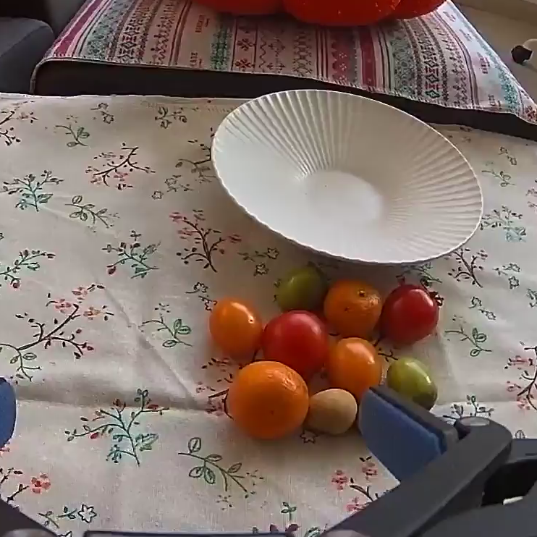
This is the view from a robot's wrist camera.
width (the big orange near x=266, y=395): 4 cm
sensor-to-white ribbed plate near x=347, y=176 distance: 44 cm
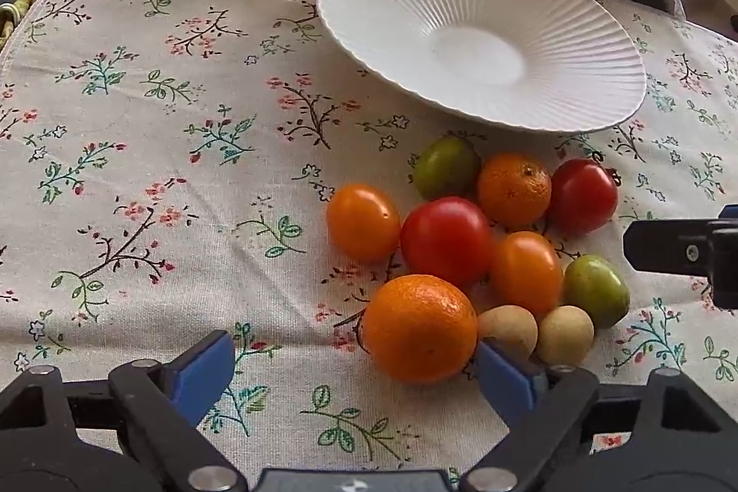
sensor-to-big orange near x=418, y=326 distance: 16 cm
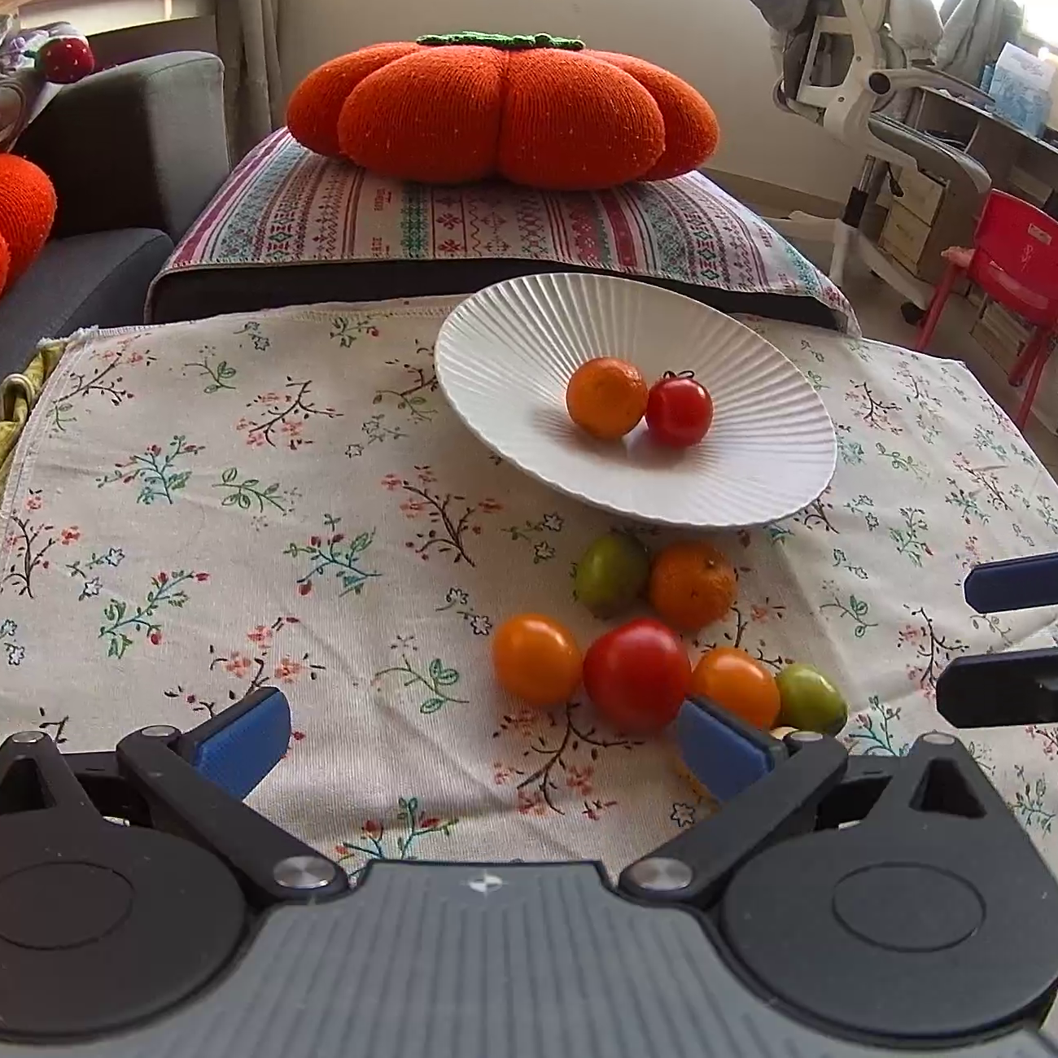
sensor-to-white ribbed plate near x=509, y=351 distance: 31 cm
